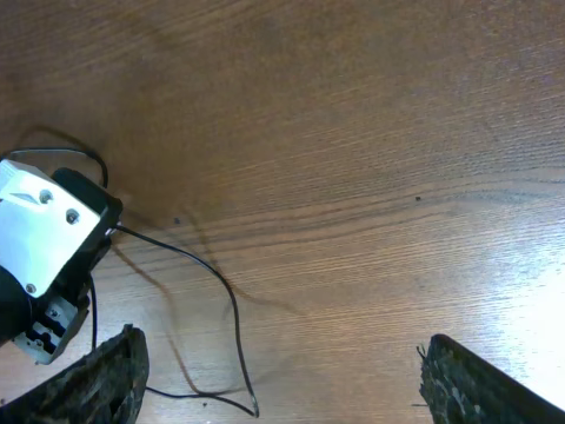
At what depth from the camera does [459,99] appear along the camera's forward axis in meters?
0.250

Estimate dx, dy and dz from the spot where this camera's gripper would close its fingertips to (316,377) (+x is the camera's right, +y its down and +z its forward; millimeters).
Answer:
(29, 115, 249)

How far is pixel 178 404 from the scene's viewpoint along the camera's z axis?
39.3cm

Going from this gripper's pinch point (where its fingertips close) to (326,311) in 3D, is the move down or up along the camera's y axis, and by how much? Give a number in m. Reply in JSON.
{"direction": "down", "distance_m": 0.049}

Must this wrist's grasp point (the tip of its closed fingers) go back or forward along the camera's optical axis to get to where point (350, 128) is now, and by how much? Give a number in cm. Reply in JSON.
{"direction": "forward", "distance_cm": 17.7}

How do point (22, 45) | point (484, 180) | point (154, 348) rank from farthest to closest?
point (154, 348) → point (22, 45) → point (484, 180)

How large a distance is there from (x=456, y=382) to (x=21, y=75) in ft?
1.251

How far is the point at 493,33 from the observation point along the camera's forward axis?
0.234m

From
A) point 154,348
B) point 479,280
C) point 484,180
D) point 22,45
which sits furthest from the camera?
point 154,348

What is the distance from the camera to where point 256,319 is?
33.9 centimetres

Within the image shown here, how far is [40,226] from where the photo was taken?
22.9cm

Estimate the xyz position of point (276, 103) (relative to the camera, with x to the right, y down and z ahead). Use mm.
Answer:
(-4, -79, 279)

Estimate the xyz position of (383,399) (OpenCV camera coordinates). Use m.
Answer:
(0.089, 0.166, 0.334)

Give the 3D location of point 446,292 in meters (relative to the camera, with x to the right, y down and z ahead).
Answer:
(0.127, 0.062, 0.291)

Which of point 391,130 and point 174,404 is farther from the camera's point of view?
point 174,404

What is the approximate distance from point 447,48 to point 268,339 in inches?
10.59

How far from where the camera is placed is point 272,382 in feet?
1.168

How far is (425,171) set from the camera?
268mm

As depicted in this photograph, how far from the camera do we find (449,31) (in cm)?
24.0

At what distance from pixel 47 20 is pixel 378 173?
283 millimetres

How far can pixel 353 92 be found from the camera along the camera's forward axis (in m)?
0.264

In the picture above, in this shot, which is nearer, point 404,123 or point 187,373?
point 404,123

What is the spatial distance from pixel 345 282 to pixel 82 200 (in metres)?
0.198

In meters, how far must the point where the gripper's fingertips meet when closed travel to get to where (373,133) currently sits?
0.206

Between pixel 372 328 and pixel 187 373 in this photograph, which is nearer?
pixel 372 328

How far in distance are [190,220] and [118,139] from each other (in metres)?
0.089

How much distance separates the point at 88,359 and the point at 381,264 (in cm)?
25.1
